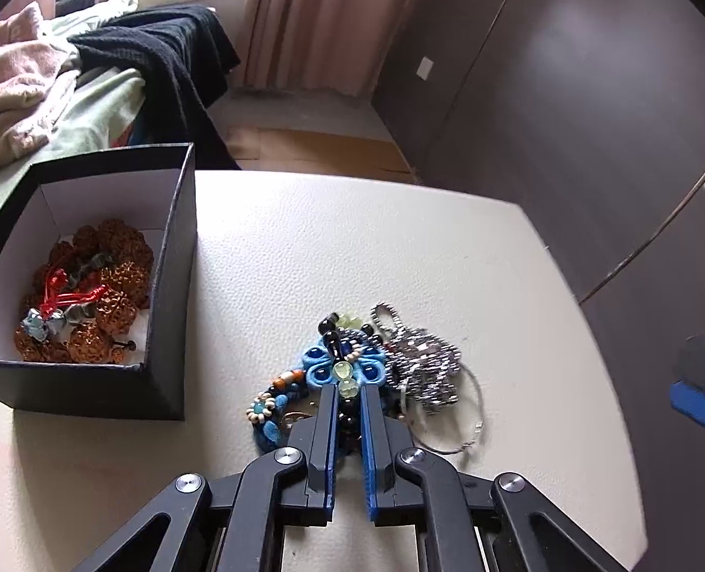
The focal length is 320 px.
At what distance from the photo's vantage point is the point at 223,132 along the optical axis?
1.02 meters

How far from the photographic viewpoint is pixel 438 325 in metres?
0.18

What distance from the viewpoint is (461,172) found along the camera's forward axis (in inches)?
34.84

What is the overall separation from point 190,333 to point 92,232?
8.4 cm

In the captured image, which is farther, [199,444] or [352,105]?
[352,105]

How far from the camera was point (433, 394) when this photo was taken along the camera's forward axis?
14.4cm

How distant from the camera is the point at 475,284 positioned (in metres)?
0.21

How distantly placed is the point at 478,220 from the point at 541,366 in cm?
13.2

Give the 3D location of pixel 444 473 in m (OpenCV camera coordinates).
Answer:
(0.023, 0.045, 0.065)

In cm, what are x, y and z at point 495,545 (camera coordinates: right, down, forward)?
(3.2, 5.6, 4.7)

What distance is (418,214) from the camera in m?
0.24

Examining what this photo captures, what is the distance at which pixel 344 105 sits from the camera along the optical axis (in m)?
1.37

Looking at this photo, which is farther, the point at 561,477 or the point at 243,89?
the point at 243,89

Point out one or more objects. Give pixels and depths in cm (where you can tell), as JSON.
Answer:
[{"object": "dark brown wall", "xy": [578, 121], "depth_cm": 48.3}, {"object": "black knitted garment", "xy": [172, 53]}, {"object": "pale green bedspread", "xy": [100, 104]}]

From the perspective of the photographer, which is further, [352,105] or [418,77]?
[352,105]

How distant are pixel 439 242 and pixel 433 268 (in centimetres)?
2.8

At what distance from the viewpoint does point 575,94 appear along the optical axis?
0.47 metres

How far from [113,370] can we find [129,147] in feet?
0.38
